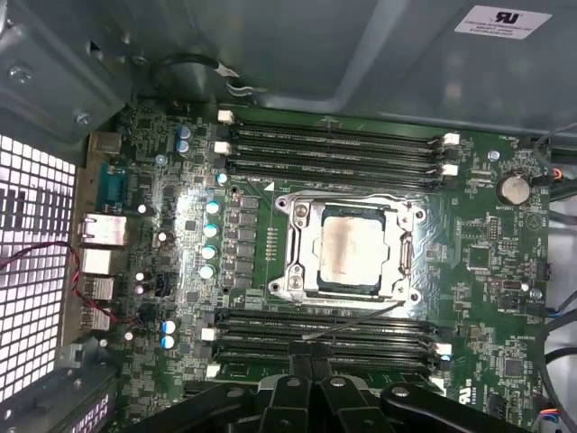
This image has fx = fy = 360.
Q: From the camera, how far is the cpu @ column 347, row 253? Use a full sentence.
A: From the lens, the cpu @ column 347, row 253 is about 9.2 in away.
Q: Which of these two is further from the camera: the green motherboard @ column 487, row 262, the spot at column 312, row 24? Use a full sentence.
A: Depth comparison of the green motherboard @ column 487, row 262 and the spot at column 312, row 24: the farther is the green motherboard @ column 487, row 262.
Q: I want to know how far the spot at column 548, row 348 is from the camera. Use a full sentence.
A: The spot at column 548, row 348 lies at roughly 10.2 in from the camera.
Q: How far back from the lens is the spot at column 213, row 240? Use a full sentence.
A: Relative to the camera, the spot at column 213, row 240 sits at a depth of 9.3 in.
